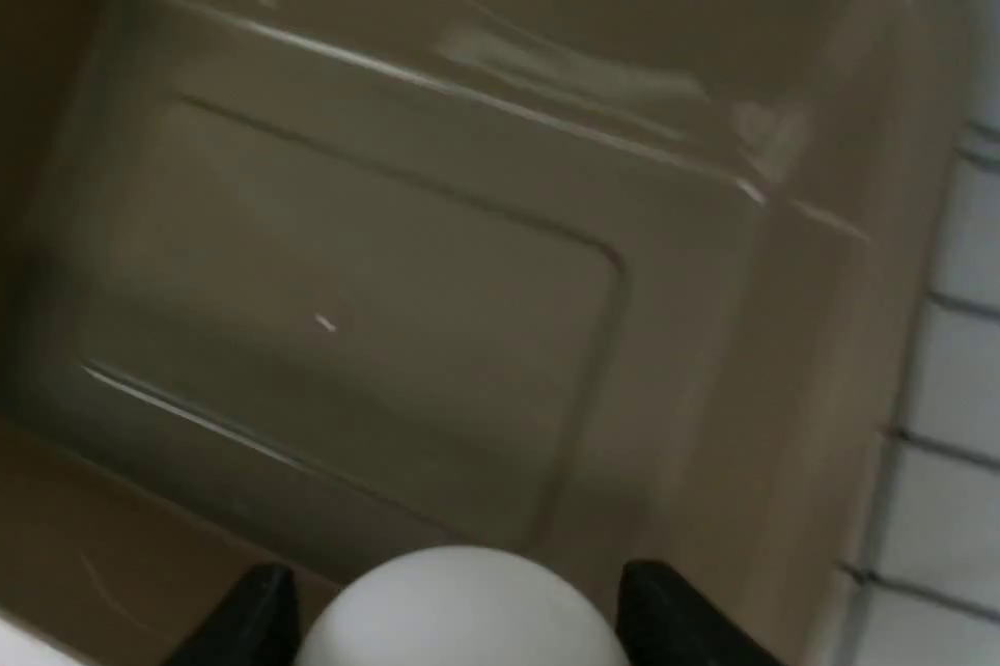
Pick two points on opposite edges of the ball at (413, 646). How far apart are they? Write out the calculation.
True size ≈ 3.5 cm
Edges: (302, 646), (619, 646)
Size in pixels = 619 − 302 = 317 px
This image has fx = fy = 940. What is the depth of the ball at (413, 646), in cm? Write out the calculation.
Depth = focal length × true size ÷ size in pixels = 940 × 3.5 ÷ 317 = 10.4 cm
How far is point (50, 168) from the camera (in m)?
0.35
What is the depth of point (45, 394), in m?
0.33
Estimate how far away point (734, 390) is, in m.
0.27
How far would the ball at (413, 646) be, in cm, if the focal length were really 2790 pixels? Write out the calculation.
Depth = focal length × true size ÷ size in pixels = 2790 × 3.5 ÷ 317 = 30.8 cm
